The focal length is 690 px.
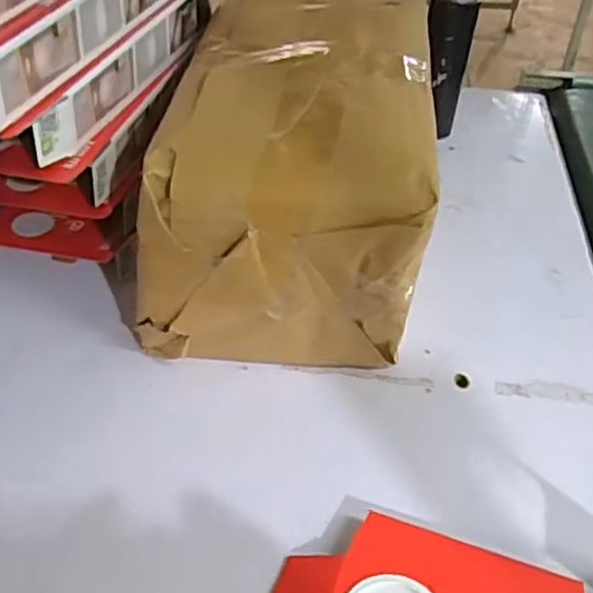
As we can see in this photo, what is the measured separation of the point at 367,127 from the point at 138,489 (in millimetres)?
367

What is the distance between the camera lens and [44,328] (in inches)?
27.17

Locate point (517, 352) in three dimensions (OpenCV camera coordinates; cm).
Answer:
(23.0, 5.8, 72.1)

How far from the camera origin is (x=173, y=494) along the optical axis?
1.850ft

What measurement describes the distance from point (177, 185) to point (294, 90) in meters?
0.165

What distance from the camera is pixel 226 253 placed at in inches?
23.30

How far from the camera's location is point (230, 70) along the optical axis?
2.242ft

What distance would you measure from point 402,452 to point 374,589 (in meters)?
0.151

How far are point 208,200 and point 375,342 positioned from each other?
0.686ft

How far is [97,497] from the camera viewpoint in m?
0.562

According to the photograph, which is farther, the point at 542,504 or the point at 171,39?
the point at 171,39

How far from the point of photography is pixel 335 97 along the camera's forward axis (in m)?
0.653

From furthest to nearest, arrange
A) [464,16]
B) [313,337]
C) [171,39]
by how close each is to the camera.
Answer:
[464,16], [171,39], [313,337]

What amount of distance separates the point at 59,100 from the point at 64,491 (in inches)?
12.95

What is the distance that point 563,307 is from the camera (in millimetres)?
775

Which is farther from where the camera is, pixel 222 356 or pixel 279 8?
pixel 279 8

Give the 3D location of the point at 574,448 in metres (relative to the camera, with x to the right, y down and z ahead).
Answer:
(0.255, 0.139, 0.634)

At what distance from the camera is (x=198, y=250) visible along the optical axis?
0.592 meters

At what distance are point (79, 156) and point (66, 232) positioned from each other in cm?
13.3

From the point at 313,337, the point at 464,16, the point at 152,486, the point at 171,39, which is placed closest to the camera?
the point at 152,486

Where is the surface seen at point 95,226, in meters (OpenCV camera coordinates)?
(-0.216, -0.074, 0.739)

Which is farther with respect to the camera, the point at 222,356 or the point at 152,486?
the point at 222,356

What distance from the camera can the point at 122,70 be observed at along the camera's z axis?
0.671m
